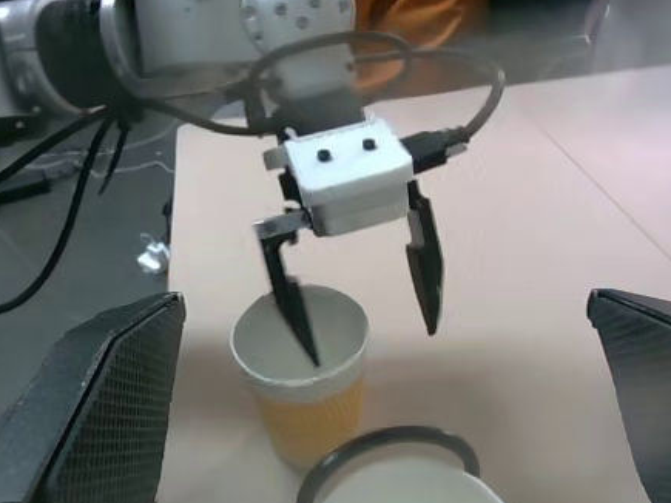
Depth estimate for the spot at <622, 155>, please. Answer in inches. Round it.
About 25 in
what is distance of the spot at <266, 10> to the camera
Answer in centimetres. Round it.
About 29 cm
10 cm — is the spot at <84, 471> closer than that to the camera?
Yep
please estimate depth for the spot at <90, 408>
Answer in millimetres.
About 66 mm
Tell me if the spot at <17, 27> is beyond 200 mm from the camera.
Yep
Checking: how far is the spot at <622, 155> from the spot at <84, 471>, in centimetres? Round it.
About 66 cm
